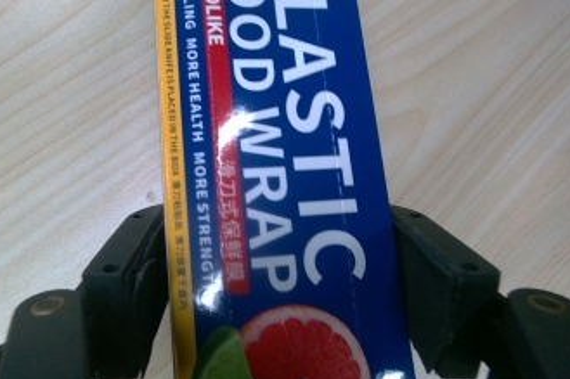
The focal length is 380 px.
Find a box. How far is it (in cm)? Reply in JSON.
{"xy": [291, 338], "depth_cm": 7.8}
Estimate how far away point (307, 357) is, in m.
0.077
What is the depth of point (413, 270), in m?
0.080
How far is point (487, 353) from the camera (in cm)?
6.8
